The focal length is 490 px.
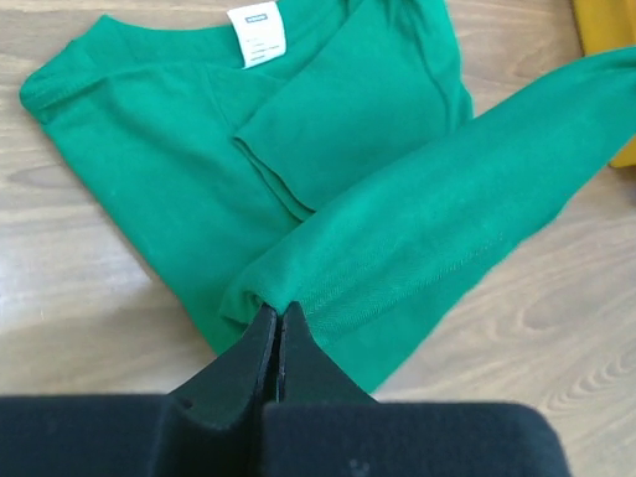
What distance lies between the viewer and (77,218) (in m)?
0.22

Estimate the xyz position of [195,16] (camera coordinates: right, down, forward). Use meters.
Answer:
(-0.068, -0.123, 0.270)

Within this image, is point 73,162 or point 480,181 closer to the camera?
point 480,181

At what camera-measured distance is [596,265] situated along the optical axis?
17.35 inches

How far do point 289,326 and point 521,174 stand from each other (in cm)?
11.3

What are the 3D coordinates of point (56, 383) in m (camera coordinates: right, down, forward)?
(-0.115, 0.064, 0.207)

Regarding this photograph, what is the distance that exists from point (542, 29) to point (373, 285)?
400 millimetres

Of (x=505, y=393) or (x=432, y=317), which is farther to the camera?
(x=505, y=393)

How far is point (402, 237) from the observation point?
0.543 ft

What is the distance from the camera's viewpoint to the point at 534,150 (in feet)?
0.60

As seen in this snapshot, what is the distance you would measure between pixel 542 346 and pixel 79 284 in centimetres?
33.7

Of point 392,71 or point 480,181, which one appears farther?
point 392,71

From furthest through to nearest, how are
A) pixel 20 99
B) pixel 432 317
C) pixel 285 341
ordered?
pixel 432 317
pixel 20 99
pixel 285 341

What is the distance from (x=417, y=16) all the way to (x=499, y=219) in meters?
0.22

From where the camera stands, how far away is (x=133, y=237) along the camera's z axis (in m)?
0.23

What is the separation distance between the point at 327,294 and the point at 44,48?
0.18 m

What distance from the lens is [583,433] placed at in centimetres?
39.6

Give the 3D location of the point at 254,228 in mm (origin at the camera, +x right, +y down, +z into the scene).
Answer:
(-34, -5, 263)

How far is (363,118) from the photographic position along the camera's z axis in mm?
314

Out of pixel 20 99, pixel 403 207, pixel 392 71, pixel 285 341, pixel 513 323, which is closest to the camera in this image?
pixel 285 341

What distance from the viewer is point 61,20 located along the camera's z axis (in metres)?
0.23

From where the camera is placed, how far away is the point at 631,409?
43.7cm

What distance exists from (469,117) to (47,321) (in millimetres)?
304
